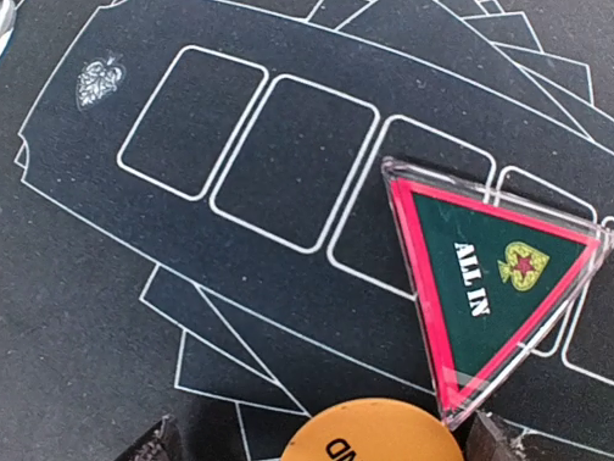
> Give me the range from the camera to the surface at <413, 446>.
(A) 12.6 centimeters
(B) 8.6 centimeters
(B) 8.6 centimeters
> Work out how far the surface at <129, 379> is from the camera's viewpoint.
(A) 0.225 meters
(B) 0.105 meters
(B) 0.105 meters
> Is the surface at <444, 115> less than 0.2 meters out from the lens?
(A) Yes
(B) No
(A) Yes
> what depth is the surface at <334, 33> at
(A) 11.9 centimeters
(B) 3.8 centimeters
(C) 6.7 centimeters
(A) 11.9 centimeters
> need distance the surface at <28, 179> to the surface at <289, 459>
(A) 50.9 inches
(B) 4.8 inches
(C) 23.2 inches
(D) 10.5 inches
(B) 4.8 inches
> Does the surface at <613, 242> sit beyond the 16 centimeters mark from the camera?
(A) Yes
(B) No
(B) No
